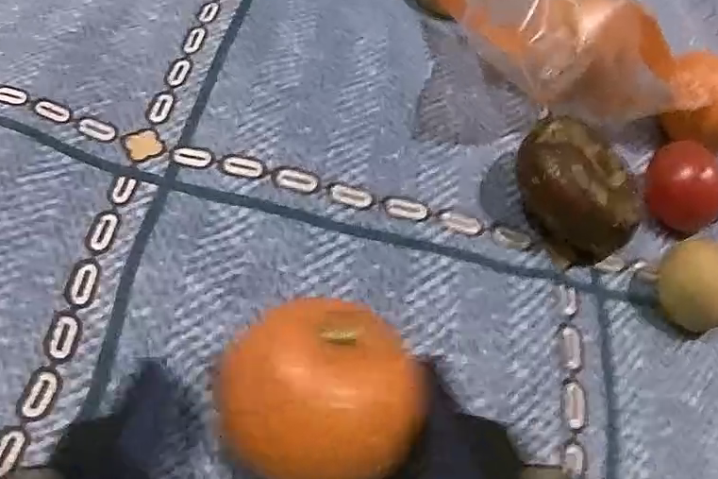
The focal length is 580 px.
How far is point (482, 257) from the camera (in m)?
0.152
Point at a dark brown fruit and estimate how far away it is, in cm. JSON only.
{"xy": [576, 185], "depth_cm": 14.1}
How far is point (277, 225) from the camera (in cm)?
15.5
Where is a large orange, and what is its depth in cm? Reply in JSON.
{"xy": [323, 395], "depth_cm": 9.7}
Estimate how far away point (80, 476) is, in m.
0.080
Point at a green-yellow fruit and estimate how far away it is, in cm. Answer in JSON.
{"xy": [698, 285], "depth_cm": 12.8}
